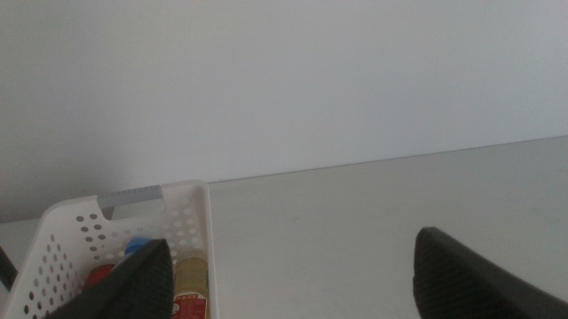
Input: distance from fingertips to the yellow-juice bottle at (189, 283)? Reply in plain English.
Output: Straight-line range from the fingertips to the yellow-juice bottle at (189, 283): 394 mm.
Input: How much space is there between your fingertips and the dustbin at (192, 213)? Reply in plain English.
Output: The Euclidean distance from the gripper fingertips to the dustbin at (192, 213) is 391 mm.
